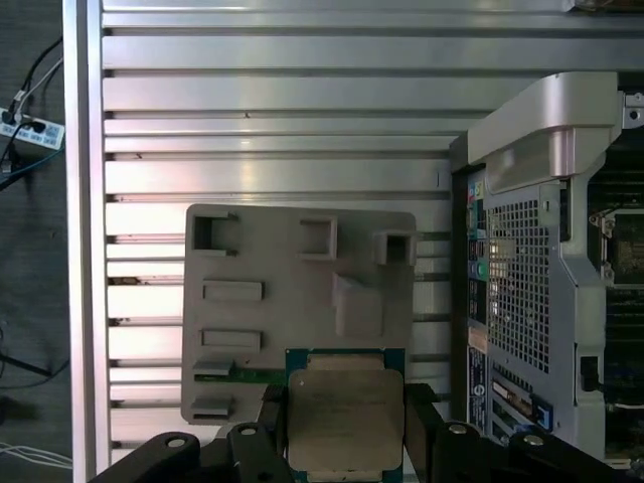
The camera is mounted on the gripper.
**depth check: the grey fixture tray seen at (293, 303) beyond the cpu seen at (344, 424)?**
yes

